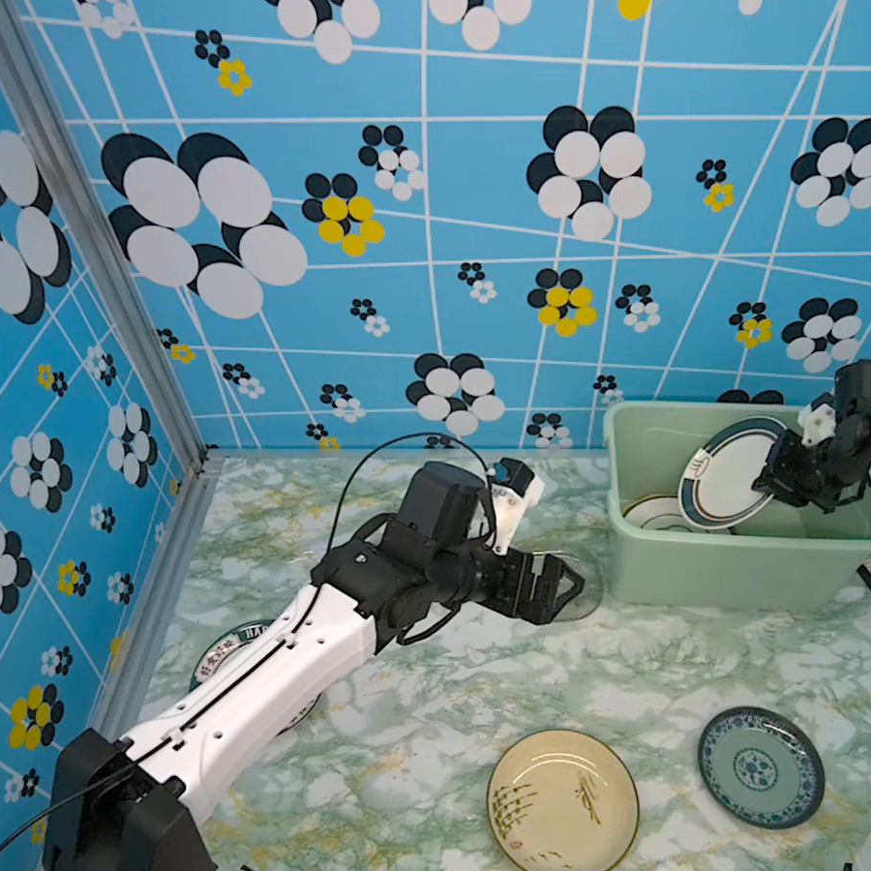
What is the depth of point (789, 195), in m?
0.928
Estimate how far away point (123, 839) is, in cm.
41.1
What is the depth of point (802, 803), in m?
0.849
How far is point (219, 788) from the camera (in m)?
0.453
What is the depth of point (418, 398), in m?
1.192
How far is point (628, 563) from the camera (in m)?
0.960
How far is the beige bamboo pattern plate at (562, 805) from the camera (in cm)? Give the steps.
Opposite edges: (494, 771), (631, 839)
Physical size ≈ 17.6 cm
Size in the image = √((631 − 494)² + (839 − 771)²) = 153 px
Focal length ≈ 710 px
Depth = focal length × physical size ÷ size in the image = 710 × 17.6 ÷ 153 = 81.7 cm
